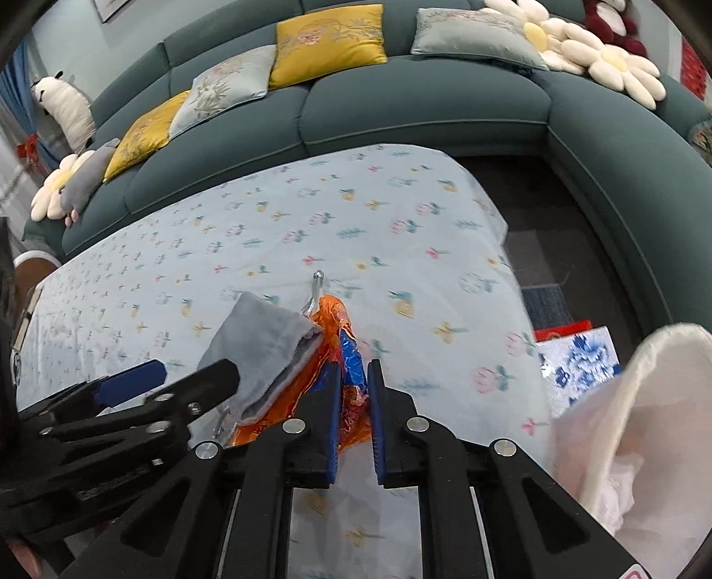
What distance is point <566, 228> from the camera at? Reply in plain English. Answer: In camera coordinates, point <566, 228> has a depth of 27.9in.
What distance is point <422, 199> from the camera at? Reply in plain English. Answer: In camera coordinates, point <422, 199> has a depth of 9.5in.
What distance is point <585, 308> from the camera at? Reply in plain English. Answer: In camera coordinates, point <585, 308> has a depth of 22.2in.
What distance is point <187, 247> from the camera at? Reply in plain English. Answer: In camera coordinates, point <187, 247> has a depth of 11.3in.
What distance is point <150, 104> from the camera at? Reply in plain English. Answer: In camera coordinates, point <150, 104> has a depth of 35.5in.
